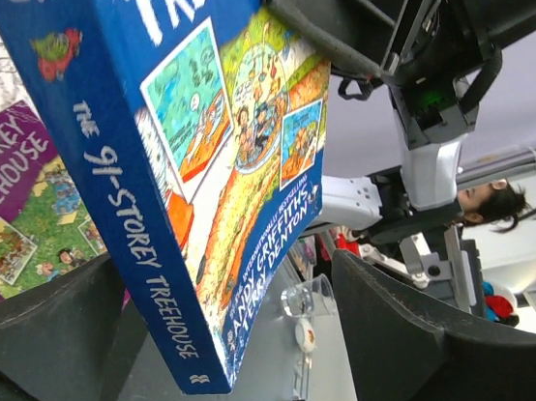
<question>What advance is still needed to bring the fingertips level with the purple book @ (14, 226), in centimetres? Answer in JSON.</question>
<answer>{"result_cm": 9.8}</answer>
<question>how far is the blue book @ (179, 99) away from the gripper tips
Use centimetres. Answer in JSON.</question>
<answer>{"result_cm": 7.0}</answer>
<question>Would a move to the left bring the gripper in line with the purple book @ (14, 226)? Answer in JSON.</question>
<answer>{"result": true}</answer>
